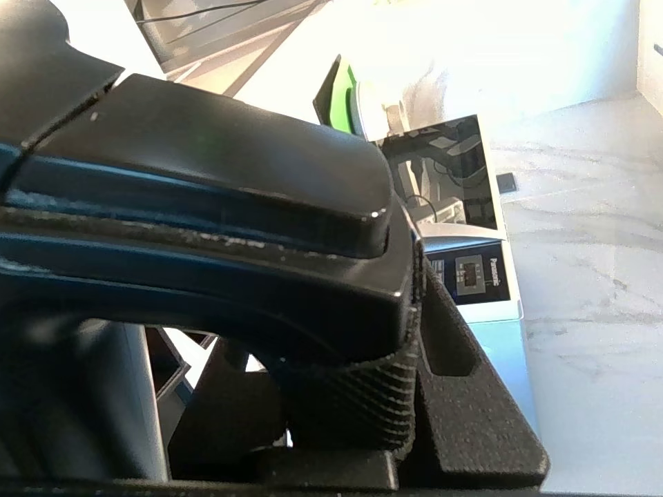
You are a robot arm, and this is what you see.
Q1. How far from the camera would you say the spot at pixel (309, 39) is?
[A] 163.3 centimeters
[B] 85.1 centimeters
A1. B

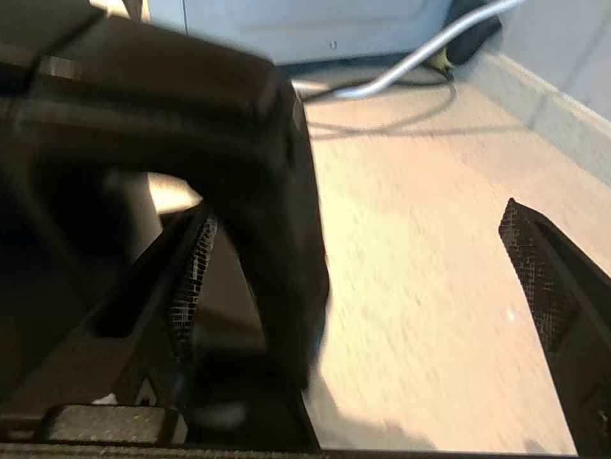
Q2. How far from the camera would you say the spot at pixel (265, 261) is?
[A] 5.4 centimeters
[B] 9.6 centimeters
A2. B

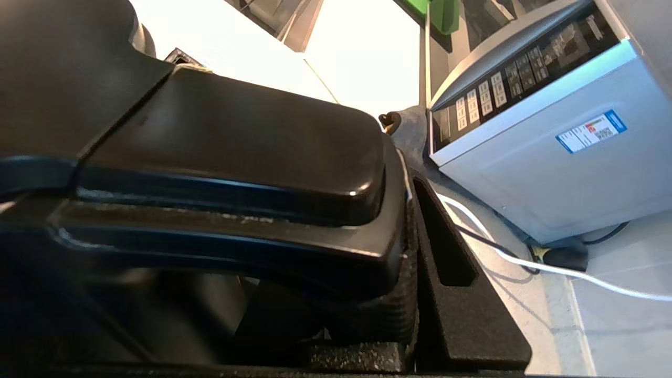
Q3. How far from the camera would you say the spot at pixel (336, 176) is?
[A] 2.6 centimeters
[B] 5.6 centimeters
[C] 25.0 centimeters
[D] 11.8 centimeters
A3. B

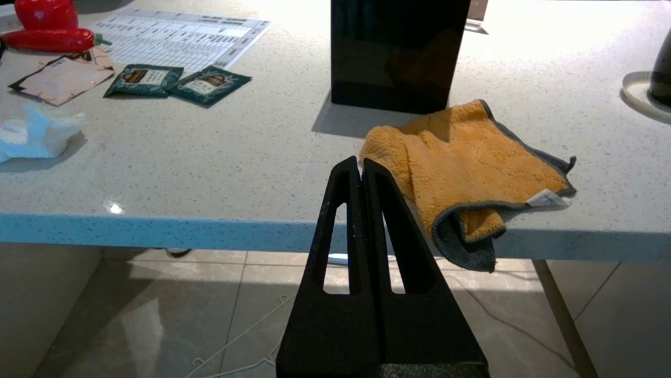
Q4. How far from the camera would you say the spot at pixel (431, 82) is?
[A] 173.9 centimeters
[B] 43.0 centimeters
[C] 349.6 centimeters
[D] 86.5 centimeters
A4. B

